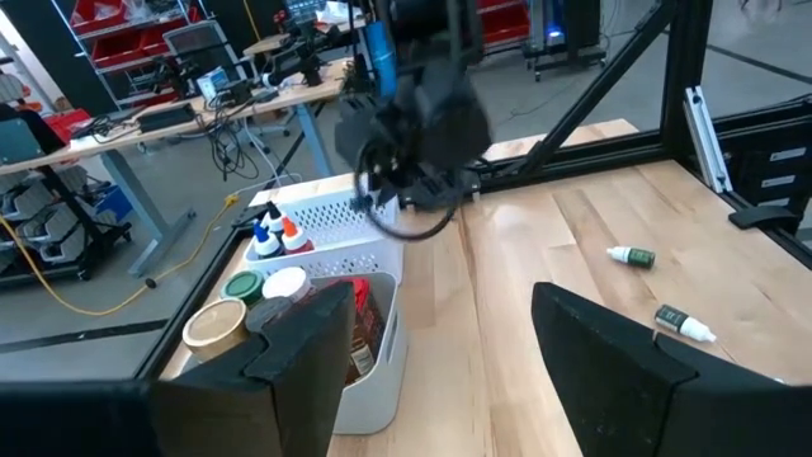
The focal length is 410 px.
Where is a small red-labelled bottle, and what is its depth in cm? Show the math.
Pixel: (297, 243)
Opposite edges: (288, 218), (301, 252)
Size in pixels = sqrt((301 - 288)**2 + (252 - 218)**2) = 36 px
Actual size ~ 4.4 cm
Depth = focal length * actual size / size in pixels = 410 * 4.4 / 36 = 50.1 cm
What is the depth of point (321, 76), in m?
2.060
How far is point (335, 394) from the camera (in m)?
0.089
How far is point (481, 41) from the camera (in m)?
0.350
